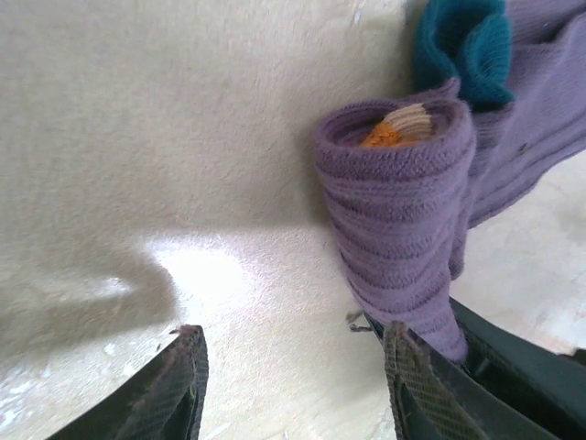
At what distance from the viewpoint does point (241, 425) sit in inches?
5.43

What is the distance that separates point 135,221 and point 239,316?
4.8cm

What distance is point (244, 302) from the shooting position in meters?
0.116

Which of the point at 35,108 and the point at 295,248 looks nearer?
the point at 35,108

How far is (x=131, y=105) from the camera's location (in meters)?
0.078

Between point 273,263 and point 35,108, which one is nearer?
point 35,108

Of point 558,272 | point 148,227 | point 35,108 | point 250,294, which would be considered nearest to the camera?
point 35,108

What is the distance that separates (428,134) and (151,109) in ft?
0.222

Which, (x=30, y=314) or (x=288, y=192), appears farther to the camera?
(x=288, y=192)

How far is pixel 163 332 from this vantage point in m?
0.104

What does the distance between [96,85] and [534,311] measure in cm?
33.3

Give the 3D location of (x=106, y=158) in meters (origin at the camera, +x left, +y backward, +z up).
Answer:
(0.041, -0.079, 0.013)

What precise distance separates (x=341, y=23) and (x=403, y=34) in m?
0.025

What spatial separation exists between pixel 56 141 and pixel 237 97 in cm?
4.2

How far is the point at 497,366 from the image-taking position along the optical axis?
0.117 meters

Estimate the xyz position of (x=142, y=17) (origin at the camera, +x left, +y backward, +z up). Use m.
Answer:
(0.031, -0.074, 0.042)

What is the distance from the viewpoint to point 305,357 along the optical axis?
0.474 feet

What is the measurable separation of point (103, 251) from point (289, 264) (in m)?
0.058

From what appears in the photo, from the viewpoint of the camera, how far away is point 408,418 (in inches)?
3.25

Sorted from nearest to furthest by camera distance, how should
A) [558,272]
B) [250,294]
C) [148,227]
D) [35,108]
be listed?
[35,108], [148,227], [250,294], [558,272]

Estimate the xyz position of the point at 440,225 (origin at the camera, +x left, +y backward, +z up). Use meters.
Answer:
(-0.039, -0.091, -0.002)

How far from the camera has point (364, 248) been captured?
98 millimetres

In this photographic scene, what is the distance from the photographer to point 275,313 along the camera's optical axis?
0.126 meters
